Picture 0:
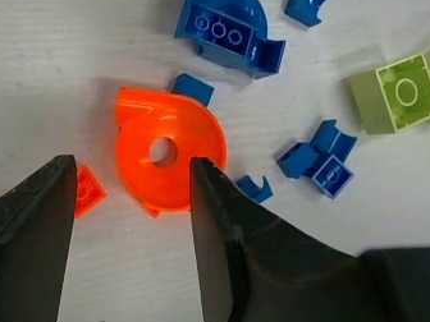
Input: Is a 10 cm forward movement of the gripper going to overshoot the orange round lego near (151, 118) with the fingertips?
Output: yes
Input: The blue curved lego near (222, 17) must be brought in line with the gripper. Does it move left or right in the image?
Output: left
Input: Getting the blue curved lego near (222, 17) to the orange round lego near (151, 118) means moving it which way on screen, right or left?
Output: left
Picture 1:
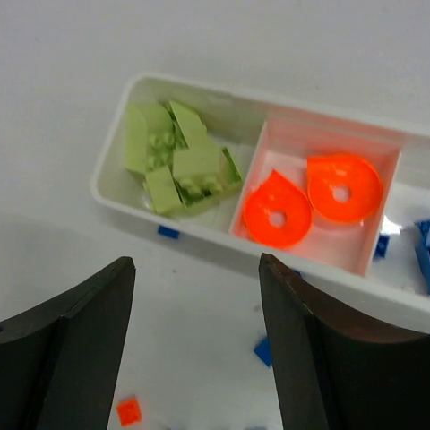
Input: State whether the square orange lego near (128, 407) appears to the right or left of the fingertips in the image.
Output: left
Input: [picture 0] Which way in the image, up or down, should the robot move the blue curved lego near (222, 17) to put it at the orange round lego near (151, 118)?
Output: down
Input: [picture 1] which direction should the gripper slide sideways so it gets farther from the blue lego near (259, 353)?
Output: left
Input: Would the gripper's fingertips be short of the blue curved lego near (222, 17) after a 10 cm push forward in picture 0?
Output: no
